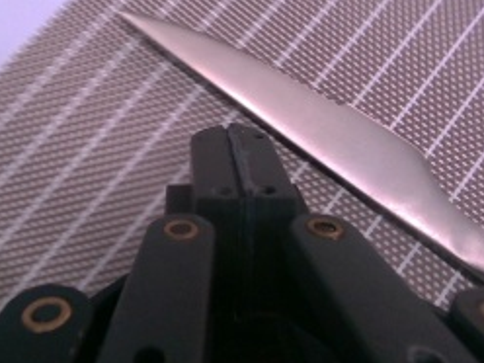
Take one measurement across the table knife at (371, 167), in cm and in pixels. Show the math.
Real size ≈ 2.0 cm
Edges: (355, 190), (395, 134)
Size in the image = √((395 - 355)² + (190 - 134)²) = 69 px
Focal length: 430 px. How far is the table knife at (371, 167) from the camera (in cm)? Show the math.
Depth = focal length · real size / size in the image = 430 · 2.0 / 69 = 12.5 cm
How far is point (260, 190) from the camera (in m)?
0.078
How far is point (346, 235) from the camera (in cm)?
7.0
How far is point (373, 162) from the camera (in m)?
0.119
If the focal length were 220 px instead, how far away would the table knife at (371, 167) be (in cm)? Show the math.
Depth = focal length · real size / size in the image = 220 · 2.0 / 69 = 6.4 cm
